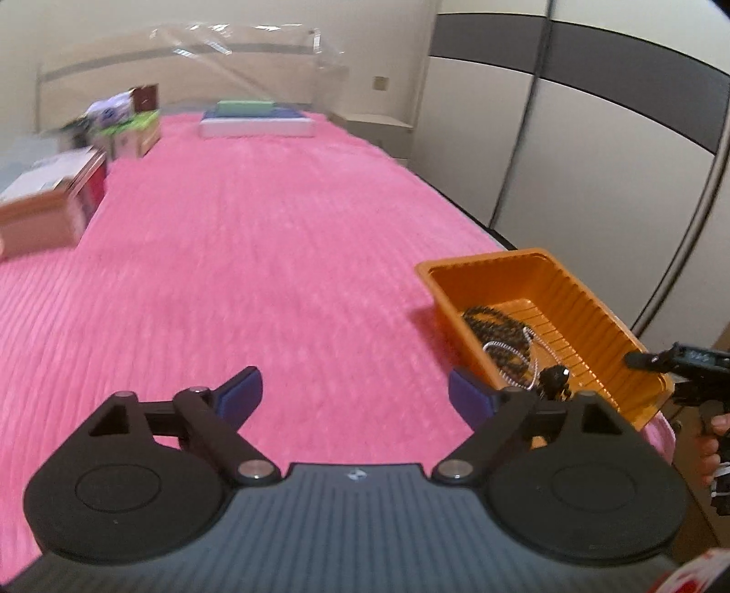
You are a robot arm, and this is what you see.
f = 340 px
distance camera to the tray at (589, 297) (cm) = 33.6
pixel (432, 329) depth estimate (cm) = 36.3
distance from camera to pixel (423, 117) (cm) = 187.3
distance camera to pixel (121, 428) (cm) = 7.6
pixel (531, 314) z-depth (cm) = 40.0
more distant of pixel (299, 294) / pixel (504, 196) = pixel (504, 196)
